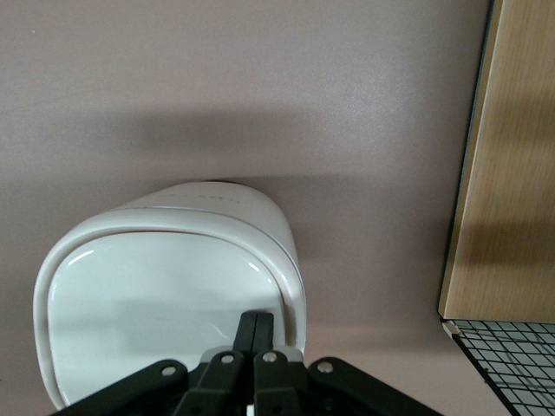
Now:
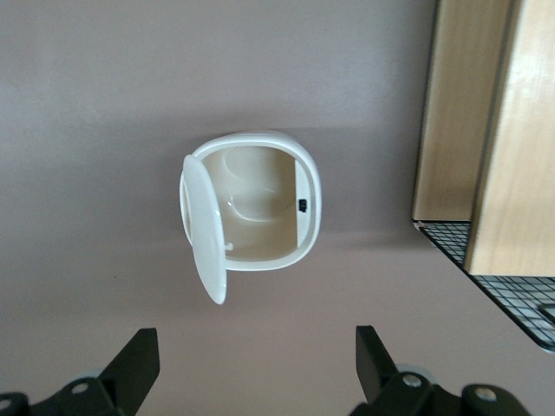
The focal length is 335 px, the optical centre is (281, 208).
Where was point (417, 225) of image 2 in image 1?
[448, 329]
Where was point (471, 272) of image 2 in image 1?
out of view
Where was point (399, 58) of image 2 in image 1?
[428, 77]
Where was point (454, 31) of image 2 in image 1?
[521, 38]
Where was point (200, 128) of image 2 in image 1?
[124, 173]
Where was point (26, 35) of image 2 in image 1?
out of view
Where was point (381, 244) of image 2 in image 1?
[391, 346]
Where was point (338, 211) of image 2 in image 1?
[330, 297]
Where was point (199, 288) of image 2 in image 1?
hidden
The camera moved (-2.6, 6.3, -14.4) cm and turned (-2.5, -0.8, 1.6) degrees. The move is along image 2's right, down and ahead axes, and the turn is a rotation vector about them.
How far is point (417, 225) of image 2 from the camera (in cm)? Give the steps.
In image 1: (448, 329)
Lens distortion: small
Without the rotation = (448, 329) rotated by (2.5, 0.8, -1.6) degrees = (455, 309)
Shift in y = 309 - 225 = 84 px
Pixels from centre = 309 - 208 = 101 px
Depth = (focal length · move down - pixels from centre · move ahead) / shift = (335 · 6.3 - 101 · (-14.4)) / 84 = (2110.5 - (-1454.4)) / 84 = 3564.9 / 84 = 42.4 cm
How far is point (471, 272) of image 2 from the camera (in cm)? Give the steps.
In image 1: out of view, so can't triangulate
Depth by eye ≈ 29.6 cm
